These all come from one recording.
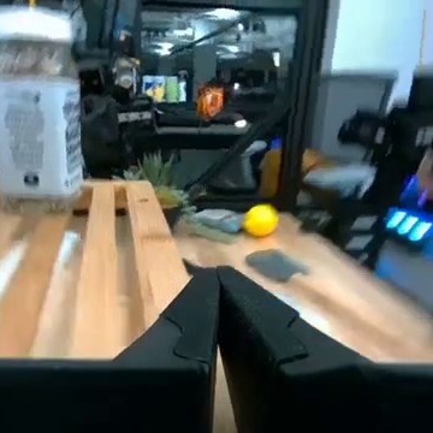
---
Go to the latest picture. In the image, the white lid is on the left.
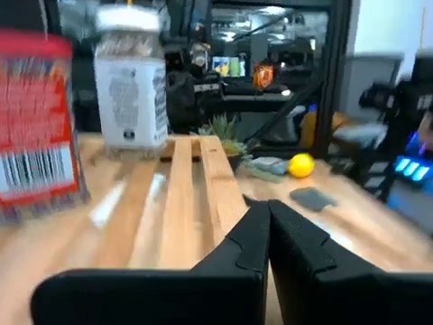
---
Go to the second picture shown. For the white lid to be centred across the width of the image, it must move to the right.
